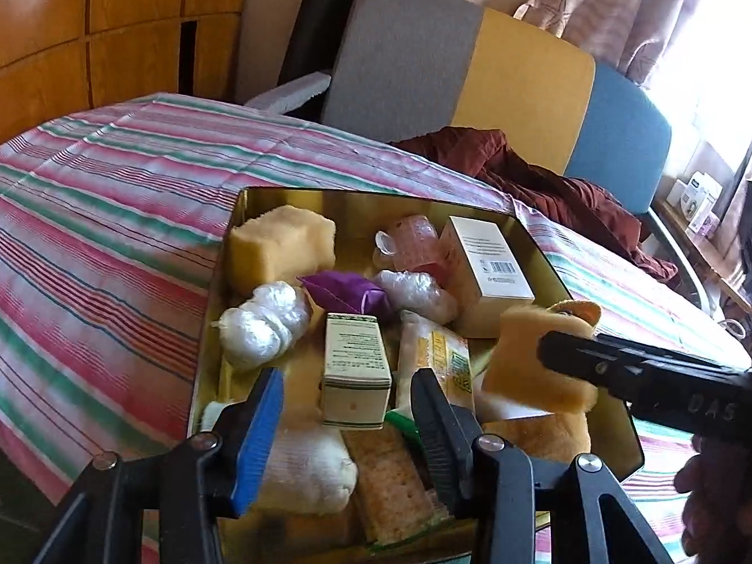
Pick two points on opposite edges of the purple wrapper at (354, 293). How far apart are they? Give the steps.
Real span ≈ 6.0 cm
Edge pixels: (304, 286), (387, 299)
Span in pixels = √((387 - 304)² + (299 - 286)²) = 84 px
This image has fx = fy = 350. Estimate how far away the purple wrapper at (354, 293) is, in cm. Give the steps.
Depth = focal length · real span / span in pixels = 350 · 6.0 / 84 = 25.0 cm
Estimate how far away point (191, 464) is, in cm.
6.7
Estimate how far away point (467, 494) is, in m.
0.065
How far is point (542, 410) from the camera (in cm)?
15.8
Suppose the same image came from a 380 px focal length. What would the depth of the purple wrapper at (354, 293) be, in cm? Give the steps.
Depth = focal length · real span / span in pixels = 380 · 6.0 / 84 = 27.1 cm
